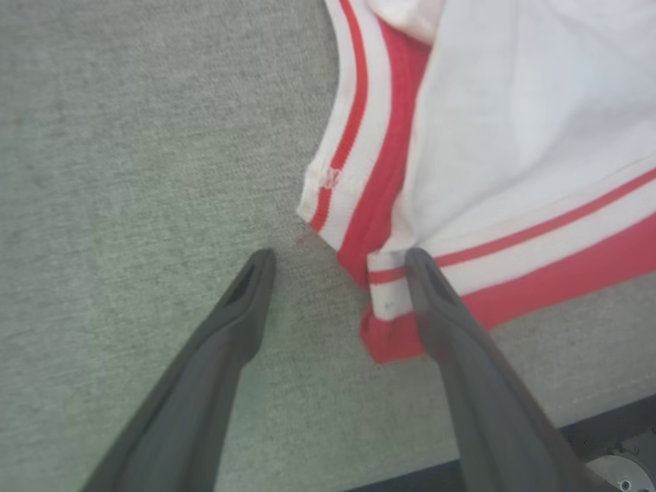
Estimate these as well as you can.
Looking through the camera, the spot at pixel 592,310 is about 113 millimeters away.
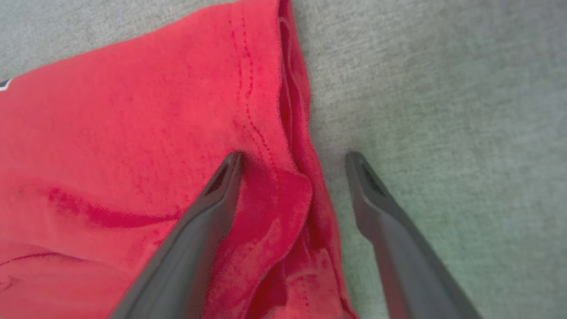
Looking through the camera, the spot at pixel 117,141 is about 117 millimeters away.
